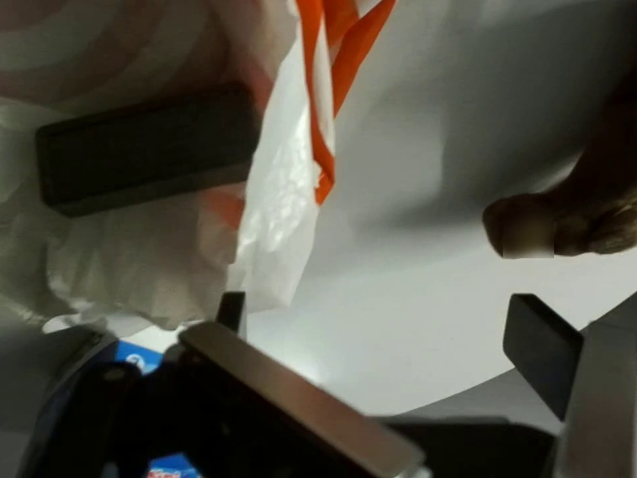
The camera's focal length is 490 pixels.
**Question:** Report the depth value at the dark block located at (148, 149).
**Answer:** 27.0 centimetres

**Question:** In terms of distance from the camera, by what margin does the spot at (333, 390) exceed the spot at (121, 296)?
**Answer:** 28.1 centimetres

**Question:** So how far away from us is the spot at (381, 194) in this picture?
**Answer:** 36.7 centimetres

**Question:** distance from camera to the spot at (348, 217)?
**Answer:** 38.0 centimetres

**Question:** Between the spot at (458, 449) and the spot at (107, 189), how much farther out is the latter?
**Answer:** 17.8 centimetres

